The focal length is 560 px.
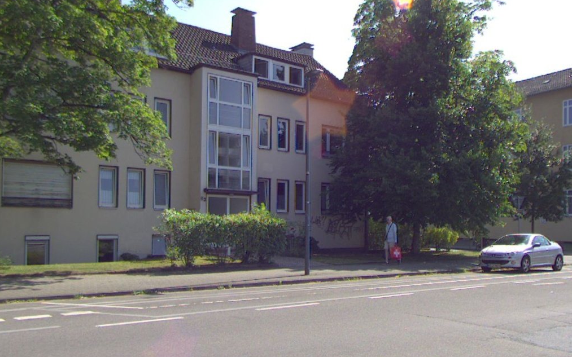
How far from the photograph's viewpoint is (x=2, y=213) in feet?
61.2

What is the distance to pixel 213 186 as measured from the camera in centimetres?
2257

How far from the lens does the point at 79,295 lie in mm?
10835

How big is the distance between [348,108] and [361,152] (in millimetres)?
3019

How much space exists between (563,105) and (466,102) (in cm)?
2571

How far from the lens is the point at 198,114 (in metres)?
22.7

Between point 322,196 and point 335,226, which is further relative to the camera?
point 335,226

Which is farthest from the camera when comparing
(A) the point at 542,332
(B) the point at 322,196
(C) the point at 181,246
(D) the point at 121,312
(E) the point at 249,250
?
(B) the point at 322,196

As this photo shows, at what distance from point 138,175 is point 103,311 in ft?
44.9

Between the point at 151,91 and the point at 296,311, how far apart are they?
50.7 ft

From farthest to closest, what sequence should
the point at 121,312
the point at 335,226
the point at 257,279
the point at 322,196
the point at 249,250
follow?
the point at 335,226
the point at 322,196
the point at 249,250
the point at 257,279
the point at 121,312

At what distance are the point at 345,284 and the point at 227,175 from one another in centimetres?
1289

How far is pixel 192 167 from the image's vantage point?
22910 millimetres

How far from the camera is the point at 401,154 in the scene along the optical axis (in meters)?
23.4

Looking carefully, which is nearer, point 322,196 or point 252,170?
point 252,170

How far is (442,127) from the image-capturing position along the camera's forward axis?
23.8m

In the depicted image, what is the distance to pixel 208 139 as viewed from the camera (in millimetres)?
26867

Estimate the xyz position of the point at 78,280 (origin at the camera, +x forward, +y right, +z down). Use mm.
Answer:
(12805, -4892, 2288)

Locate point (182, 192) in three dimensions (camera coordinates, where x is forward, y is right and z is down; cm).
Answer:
(2315, -436, 58)

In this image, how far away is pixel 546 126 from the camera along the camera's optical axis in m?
41.3

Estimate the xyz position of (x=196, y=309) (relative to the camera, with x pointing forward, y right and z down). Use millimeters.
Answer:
(9305, -1540, 2146)

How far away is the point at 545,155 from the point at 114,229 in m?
33.2

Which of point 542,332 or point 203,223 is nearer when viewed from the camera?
point 542,332
